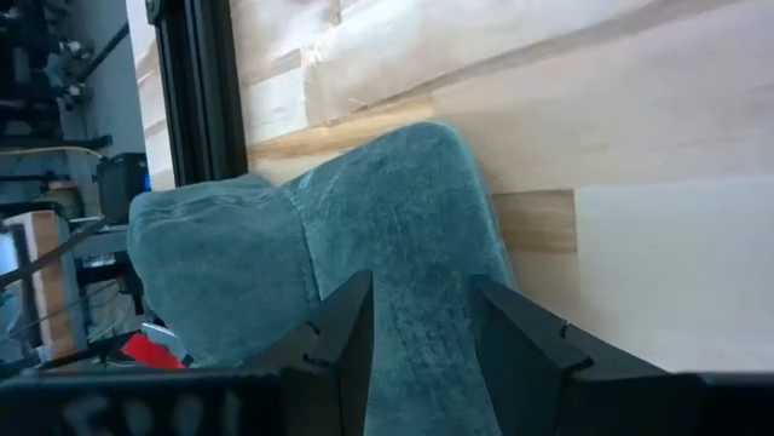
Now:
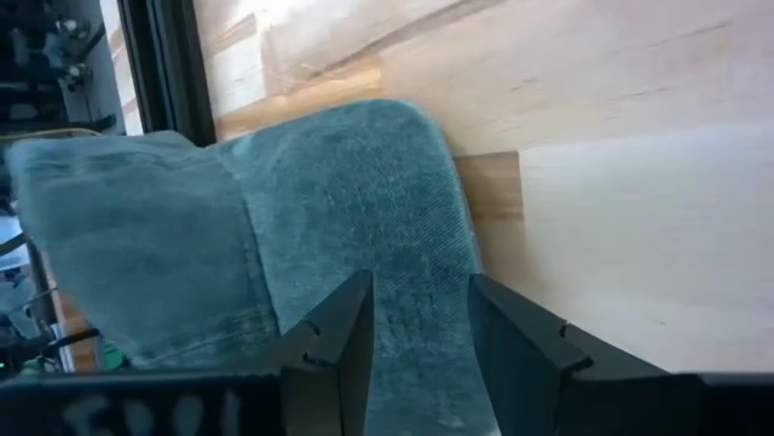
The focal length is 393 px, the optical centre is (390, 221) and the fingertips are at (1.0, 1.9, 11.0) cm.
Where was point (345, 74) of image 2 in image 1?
[394, 110]
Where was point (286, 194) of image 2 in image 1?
[335, 220]
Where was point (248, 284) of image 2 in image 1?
[306, 304]
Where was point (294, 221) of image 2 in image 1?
[342, 244]
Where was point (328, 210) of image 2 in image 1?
[369, 232]
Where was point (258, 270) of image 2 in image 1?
[314, 291]
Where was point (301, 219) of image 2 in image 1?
[347, 242]
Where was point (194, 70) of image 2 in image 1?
[231, 100]
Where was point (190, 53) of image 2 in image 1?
[229, 84]
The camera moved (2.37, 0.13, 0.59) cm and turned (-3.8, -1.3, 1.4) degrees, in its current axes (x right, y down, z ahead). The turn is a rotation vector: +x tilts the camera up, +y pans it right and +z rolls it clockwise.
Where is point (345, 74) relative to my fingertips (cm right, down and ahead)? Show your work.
In image 1: (394, 110)
Lens distortion: small
Corrected for the turn = (394, 110) rotated by (3.8, 1.3, -1.4) degrees = (400, 81)
Shift in x = 400 - 345 = 55 px
Pixels from centre = 400 - 390 = 10 px
Depth = (focal length * move right - pixels from centre * move ahead) / shift = (393 * 2.37 - 10 * 0.59) / 55 = (931.41 - 5.9) / 55 = 925.51 / 55 = 16.8 cm
Right of the camera = (x - centre x) * depth / focal length = (345 - 390) * 16.8 / 393 = -1.9 cm
Down from the camera = (y - centre y) * depth / focal length = (74 - 221) * 16.8 / 393 = -6.3 cm
From the fingertips = (right, down, depth) - fingertips = (-1.9, -6.3, 16.8) - (1.0, 1.9, 11.0) = (-2.9, -8.2, 5.8) cm
Would the fingertips close on that exact spot? no
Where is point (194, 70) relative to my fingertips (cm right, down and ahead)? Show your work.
In image 1: (231, 100)
Lens distortion: small
Corrected for the turn = (231, 100) rotated by (3.8, 1.3, -1.4) degrees = (235, 76)
Shift in x = 235 - 194 = 41 px
Pixels from centre = 235 - 390 = -155 px
Depth = (focal length * move right - pixels from centre * move ahead) / shift = (393 * 2.37 - (-155) * 0.59) / 41 = (931.41 - (-91.45)) / 41 = 1022.86 / 41 = 24.9 cm
Right of the camera ~ -12.6 cm
Down from the camera ~ -9.7 cm
From the fingertips = (right, down, depth) - fingertips = (-12.6, -9.7, 24.9) - (1.0, 1.9, 11.0) = (-13.6, -11.6, 13.9) cm
Would the fingertips close on that exact spot? no
